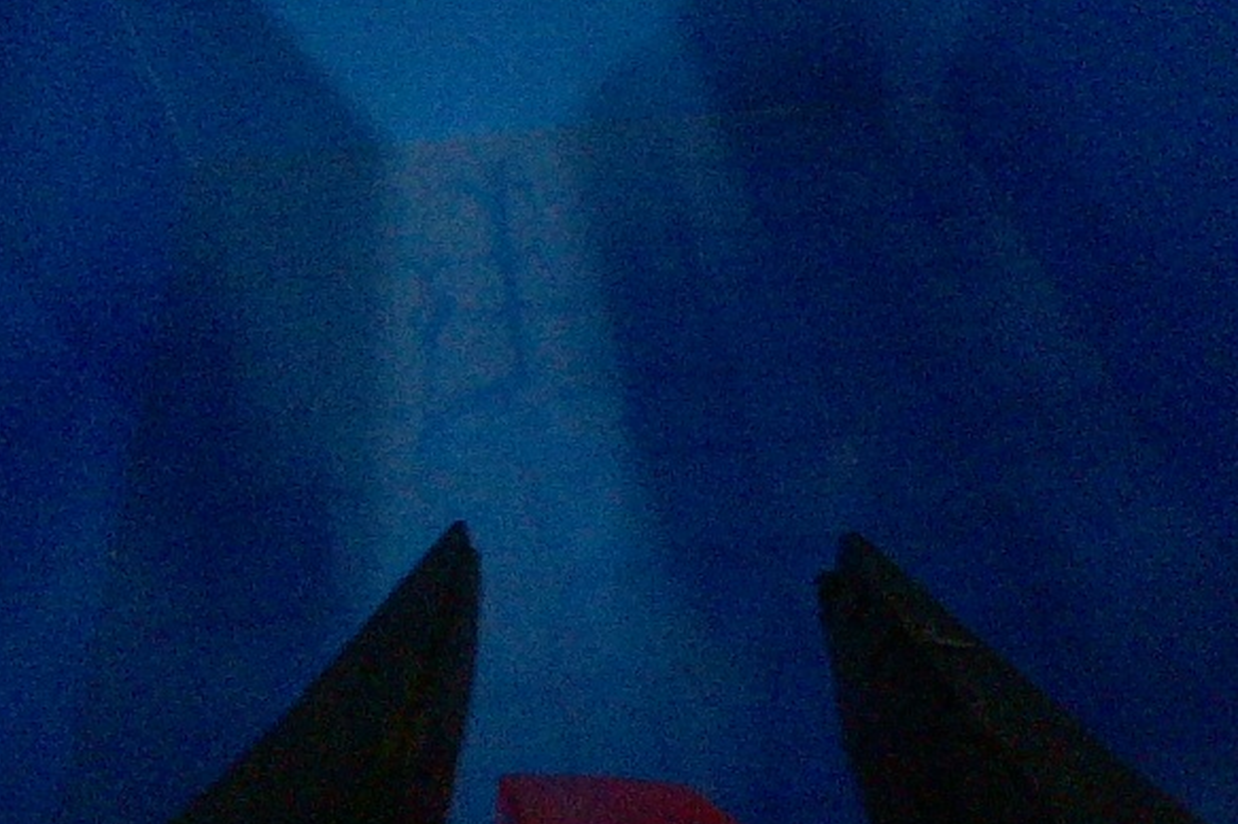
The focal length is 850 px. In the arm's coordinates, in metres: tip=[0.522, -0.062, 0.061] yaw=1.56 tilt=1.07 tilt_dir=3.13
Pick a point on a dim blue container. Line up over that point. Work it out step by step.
Dim blue container: pixel (517, 319)
Spot straight below the gripper: (609, 716)
Offset right in the image ≈ -0.030 m
Offset up in the image ≈ 0.124 m
Image right, in the arm's axes = (cos(yaw), sin(yaw)) = (cos(1.56), sin(1.56)) = (0.011, 1.000)
Image up, in the arm's axes = (-sin(yaw), cos(yaw)) = (-1.000, 0.011)
Move = offset right * image right + offset up * image up = -0.030 * (0.011, 1.000) + 0.124 * (-1.000, 0.011) = (-0.124, -0.029) m
New position = tip + move = (0.522, -0.062) + (-0.124, -0.029) = (0.398, -0.091) m
Length of the move = sqrt((-0.124)^2 + (-0.029)^2) = 0.127 m
Lined up already (within 0.02 m)? 0.127 >= 0.02, so no
